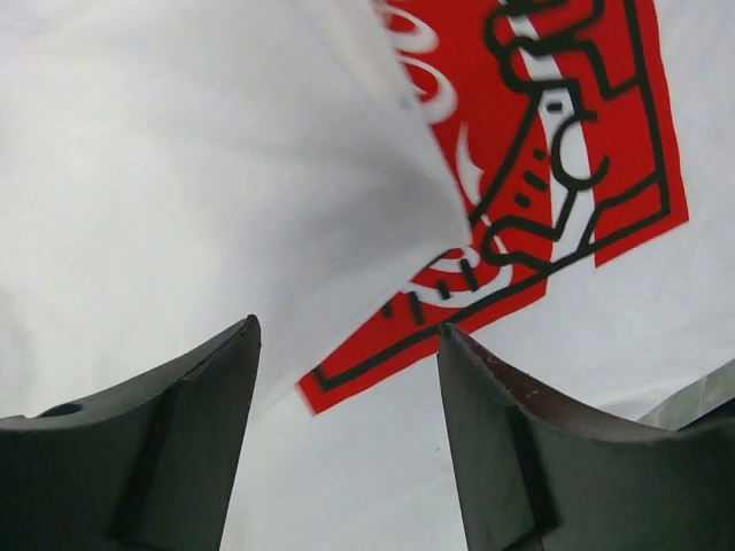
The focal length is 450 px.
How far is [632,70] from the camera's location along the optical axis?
0.788 ft

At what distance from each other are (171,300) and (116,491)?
159 mm

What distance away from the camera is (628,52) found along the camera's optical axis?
237 millimetres

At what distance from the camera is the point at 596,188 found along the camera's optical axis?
0.25 metres

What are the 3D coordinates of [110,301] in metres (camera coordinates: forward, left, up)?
(0.208, 0.119, -0.011)

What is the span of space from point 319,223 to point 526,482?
0.17 metres

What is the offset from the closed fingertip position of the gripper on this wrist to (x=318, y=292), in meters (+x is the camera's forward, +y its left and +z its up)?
(0.078, 0.018, 0.011)

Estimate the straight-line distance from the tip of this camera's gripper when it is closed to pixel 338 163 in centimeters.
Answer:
9.4

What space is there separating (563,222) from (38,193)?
26.1cm

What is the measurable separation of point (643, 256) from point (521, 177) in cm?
10.1

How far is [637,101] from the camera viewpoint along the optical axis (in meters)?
0.25

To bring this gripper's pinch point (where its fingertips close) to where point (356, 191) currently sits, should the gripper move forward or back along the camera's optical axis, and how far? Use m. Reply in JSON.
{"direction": "forward", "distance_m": 0.066}

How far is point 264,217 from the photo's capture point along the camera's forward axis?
0.21 m

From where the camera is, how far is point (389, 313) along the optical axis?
24.5 centimetres

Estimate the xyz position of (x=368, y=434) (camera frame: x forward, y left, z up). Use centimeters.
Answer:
(26.1, -0.1, -9.1)

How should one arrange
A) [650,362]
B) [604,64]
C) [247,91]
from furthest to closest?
[650,362], [604,64], [247,91]

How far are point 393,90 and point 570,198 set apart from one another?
0.386 ft

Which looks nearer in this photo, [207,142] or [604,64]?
[207,142]

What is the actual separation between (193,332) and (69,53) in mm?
129

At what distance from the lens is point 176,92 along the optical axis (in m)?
0.19

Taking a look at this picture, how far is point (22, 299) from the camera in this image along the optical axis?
0.20 metres

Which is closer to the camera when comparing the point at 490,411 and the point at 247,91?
the point at 490,411

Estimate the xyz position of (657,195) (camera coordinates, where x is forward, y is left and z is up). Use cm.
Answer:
(26.4, -17.3, 4.9)

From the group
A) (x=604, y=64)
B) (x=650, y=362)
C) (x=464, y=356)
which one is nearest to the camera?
(x=464, y=356)

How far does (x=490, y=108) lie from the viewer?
0.748 ft

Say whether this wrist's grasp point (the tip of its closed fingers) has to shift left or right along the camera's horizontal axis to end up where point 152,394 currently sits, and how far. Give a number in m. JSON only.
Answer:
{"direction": "left", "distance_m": 0.035}

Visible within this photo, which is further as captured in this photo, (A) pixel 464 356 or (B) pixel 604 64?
(B) pixel 604 64
